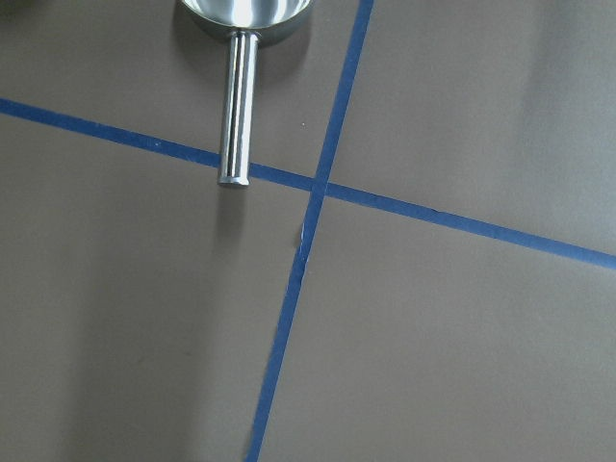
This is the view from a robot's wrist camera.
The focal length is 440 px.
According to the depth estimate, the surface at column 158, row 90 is 312 mm from the camera.
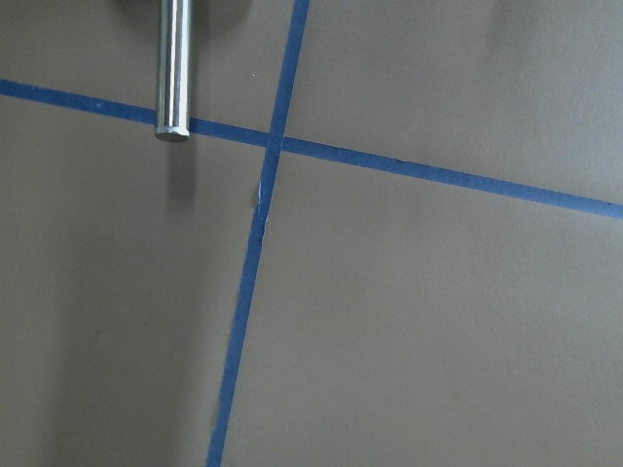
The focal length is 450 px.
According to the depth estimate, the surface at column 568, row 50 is 320 mm from the camera.
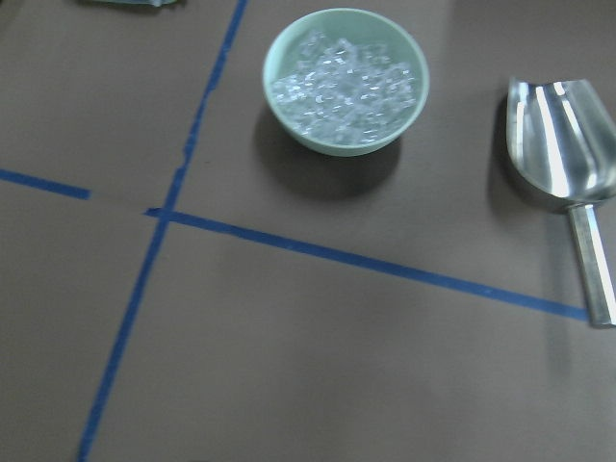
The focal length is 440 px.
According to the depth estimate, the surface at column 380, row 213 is 392 mm from the camera.
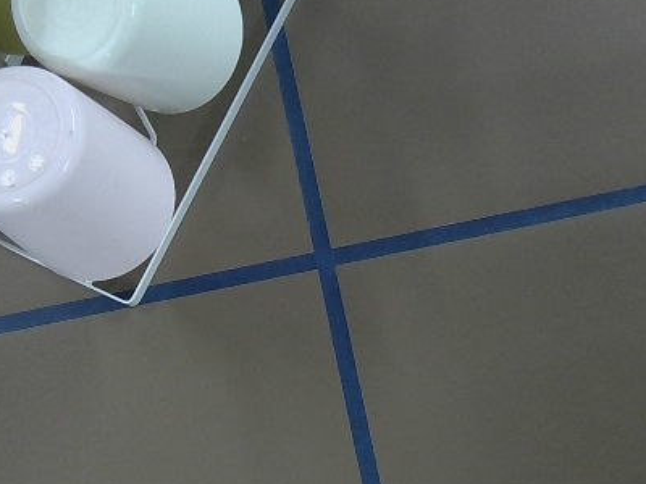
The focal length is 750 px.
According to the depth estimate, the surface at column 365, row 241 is 430 mm from the camera.
